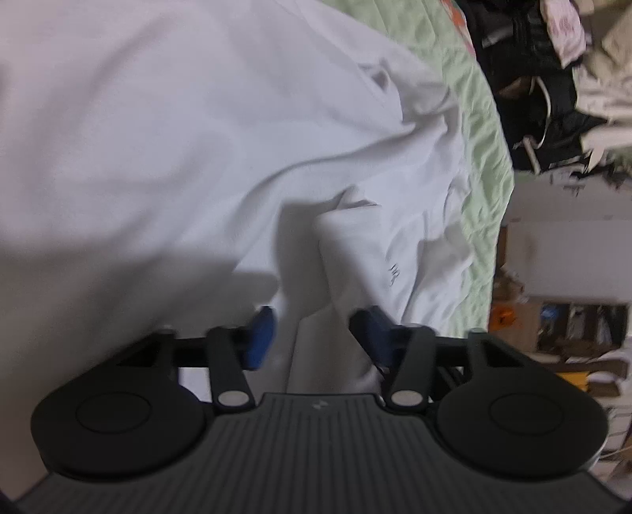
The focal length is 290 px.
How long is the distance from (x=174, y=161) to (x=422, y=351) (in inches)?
4.42

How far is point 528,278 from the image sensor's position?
2539 millimetres

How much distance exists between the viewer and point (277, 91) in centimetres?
13.7

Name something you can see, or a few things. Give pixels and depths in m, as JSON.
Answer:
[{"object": "pale green bedspread", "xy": [481, 158], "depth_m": 0.373}, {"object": "large white garment", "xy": [198, 138], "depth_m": 0.112}]

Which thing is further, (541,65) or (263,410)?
(541,65)

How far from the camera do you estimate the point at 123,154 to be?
86mm

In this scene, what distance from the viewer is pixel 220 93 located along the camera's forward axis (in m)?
0.114

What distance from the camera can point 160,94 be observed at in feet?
0.298

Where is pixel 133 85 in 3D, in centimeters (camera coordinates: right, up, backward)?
(-6.7, 6.0, -8.0)

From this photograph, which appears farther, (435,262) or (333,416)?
(435,262)

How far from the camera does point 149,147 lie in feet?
0.309

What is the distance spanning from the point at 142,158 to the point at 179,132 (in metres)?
0.019

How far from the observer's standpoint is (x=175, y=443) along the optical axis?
47 mm

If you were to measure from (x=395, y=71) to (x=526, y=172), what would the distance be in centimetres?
137.3

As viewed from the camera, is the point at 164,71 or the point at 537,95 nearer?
the point at 164,71

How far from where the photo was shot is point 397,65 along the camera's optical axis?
257 millimetres

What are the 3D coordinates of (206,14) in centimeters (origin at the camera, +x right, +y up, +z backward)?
(-4.8, 10.1, -9.1)

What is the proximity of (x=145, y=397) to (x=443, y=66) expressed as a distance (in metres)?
0.414
